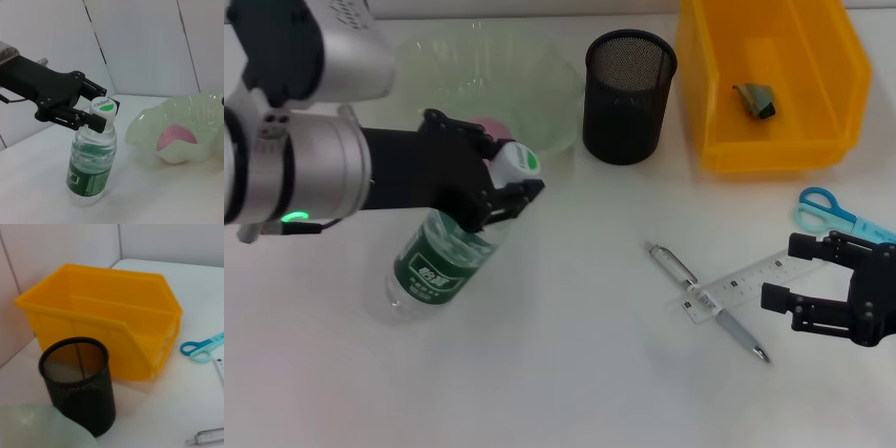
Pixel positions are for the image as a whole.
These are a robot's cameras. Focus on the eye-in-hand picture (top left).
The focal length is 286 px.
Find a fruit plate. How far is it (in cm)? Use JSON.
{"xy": [145, 127], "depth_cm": 55.0}
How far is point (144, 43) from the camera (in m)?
0.792
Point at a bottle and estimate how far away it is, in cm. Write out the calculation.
Location: (92, 167)
Opposite edges: (81, 196), (106, 97)
Apparent size = √((106 - 81)² + (196 - 97)²) = 102 px
Real size ≈ 14.3 cm
Distance from the camera = focal length · real size / apparent size = 286 · 14.3 / 102 = 40.1 cm
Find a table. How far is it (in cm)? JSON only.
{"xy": [169, 195], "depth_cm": 39.4}
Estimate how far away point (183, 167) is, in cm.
45.0
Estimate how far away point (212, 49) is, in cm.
61.9
